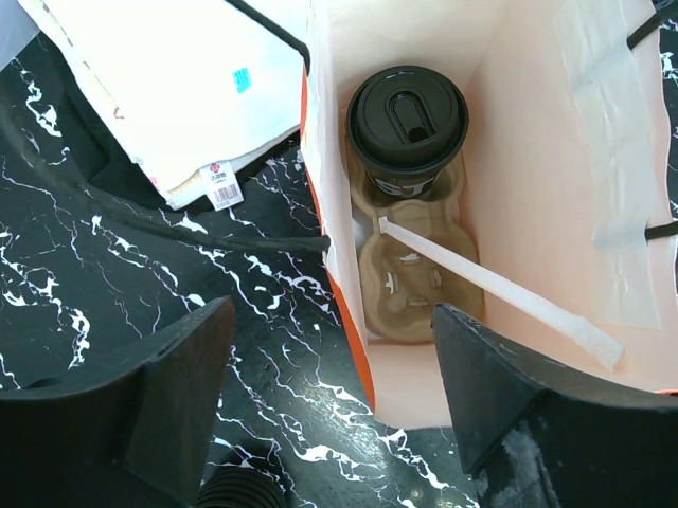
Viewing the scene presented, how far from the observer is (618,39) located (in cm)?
16.5

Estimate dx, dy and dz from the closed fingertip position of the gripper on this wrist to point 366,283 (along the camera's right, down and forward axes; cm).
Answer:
(2.5, 0.3, 22.2)

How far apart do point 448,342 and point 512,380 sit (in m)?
0.046

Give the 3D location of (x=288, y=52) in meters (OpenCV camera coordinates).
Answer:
(-0.051, -0.202, 0.404)

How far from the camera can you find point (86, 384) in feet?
0.229

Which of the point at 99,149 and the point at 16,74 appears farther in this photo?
the point at 16,74

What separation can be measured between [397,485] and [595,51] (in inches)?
14.98

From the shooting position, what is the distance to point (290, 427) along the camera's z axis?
402 mm

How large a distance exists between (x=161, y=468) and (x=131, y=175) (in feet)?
1.229

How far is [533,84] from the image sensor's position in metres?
0.230

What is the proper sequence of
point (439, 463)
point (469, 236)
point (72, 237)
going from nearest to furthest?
point (469, 236), point (439, 463), point (72, 237)

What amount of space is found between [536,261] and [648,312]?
9.8 cm

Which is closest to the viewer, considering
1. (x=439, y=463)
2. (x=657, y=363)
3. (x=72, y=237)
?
(x=657, y=363)

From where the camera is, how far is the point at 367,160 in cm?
30.3

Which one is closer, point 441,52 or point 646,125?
point 646,125

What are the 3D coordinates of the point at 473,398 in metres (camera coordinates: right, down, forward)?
(0.035, 0.037, 0.107)

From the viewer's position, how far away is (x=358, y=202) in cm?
37.7

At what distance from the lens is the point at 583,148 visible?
193mm

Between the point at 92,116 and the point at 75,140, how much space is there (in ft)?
0.095

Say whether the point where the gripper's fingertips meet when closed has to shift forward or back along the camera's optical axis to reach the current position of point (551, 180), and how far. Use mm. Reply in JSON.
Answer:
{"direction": "forward", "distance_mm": 75}

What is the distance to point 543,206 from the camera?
236 millimetres

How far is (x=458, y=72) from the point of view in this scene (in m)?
0.320

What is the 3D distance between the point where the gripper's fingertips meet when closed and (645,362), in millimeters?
120

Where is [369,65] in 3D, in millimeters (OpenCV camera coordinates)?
(21, -141, 301)

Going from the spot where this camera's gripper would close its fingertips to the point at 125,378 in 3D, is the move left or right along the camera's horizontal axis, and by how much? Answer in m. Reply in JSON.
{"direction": "left", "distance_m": 0.037}

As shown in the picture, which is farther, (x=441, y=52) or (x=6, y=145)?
(x=6, y=145)

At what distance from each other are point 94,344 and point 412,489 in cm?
34.7
